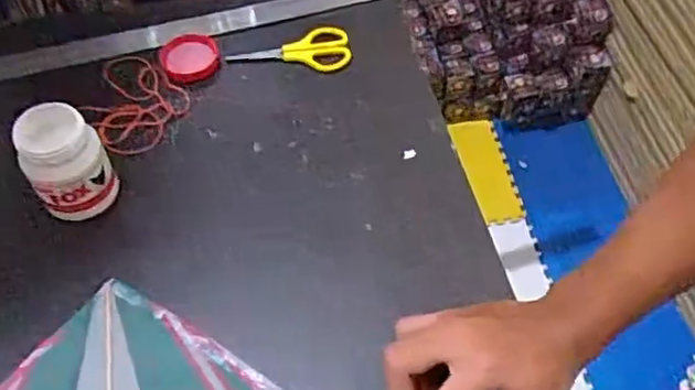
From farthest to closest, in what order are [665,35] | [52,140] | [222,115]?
1. [665,35]
2. [222,115]
3. [52,140]

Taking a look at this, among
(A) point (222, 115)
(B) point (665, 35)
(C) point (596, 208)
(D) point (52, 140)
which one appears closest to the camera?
(D) point (52, 140)

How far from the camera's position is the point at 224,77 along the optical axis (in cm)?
63.7

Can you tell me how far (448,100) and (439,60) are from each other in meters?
0.088

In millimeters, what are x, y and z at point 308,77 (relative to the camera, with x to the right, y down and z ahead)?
(-36, -109, 640)

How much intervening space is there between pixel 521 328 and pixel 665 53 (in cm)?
89.7

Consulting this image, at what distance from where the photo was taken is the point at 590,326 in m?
0.441

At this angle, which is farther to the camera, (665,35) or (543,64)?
(543,64)

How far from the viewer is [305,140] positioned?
59.2 cm

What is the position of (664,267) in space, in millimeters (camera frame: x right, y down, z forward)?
(195, 45, 424)

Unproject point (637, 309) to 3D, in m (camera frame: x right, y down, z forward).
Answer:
(0.182, 0.072, 0.434)

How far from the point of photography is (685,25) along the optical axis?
1.114 meters

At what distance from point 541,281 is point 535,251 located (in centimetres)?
5.8

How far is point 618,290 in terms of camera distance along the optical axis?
0.441m

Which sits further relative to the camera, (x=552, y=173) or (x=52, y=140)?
(x=552, y=173)

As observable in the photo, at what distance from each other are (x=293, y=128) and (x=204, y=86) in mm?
98

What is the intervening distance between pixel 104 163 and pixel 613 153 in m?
1.150

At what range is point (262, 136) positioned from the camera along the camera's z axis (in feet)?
1.960

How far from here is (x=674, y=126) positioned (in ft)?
3.874

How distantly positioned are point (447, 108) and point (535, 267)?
387 millimetres

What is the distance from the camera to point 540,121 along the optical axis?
147.7 centimetres

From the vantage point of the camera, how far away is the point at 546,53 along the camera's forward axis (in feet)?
4.521

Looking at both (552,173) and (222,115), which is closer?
(222,115)
